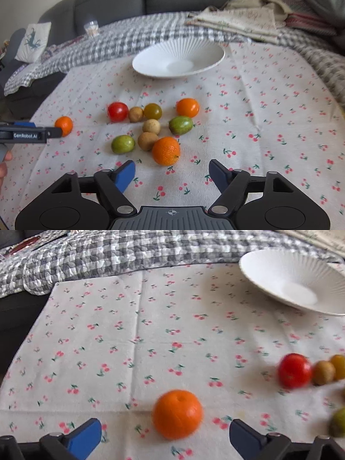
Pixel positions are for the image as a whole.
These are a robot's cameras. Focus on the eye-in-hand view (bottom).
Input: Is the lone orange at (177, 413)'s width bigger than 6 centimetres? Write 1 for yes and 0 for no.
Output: 0
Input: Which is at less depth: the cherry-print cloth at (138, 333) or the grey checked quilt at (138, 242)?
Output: cherry-print cloth
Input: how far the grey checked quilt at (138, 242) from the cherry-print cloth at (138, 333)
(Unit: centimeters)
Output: 23
